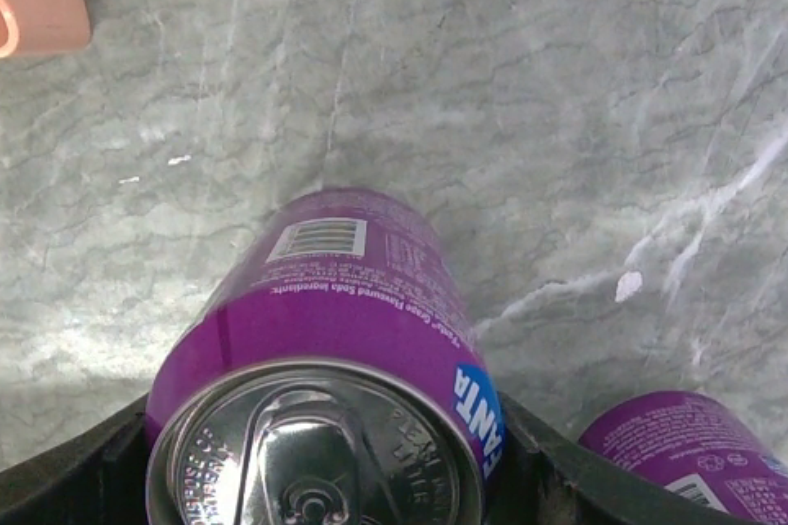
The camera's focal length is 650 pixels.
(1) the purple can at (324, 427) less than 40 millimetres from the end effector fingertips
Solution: no
